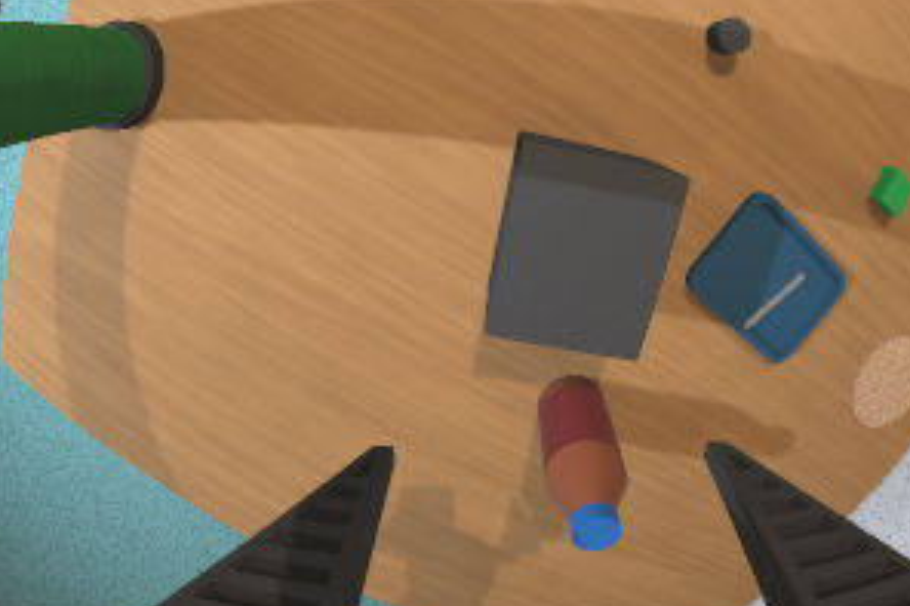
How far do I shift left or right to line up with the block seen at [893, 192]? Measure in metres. From here, 0.304 m to the right.
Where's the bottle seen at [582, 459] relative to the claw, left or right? Right, I think.
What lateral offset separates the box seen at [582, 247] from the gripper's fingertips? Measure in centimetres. Approximately 3.2 cm to the right.
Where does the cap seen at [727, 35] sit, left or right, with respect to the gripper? For the cap seen at [727, 35], it's right.
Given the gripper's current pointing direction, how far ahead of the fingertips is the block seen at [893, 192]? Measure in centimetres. The block seen at [893, 192]: 26.6 cm.
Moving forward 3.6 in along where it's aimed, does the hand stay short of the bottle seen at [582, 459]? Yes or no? Yes
